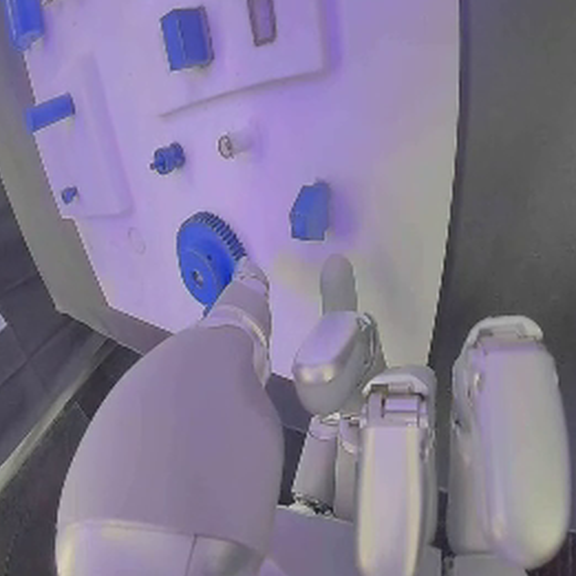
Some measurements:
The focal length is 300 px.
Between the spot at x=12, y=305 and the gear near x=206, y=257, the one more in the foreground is the gear near x=206, y=257.
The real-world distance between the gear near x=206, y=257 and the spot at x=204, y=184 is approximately 1.5in.
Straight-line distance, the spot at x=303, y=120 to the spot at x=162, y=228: 5.6in.
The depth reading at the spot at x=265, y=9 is 4.4in.
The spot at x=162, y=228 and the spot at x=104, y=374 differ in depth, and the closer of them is the spot at x=162, y=228.
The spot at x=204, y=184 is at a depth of 7.2in.
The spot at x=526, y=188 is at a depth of 4.0in.
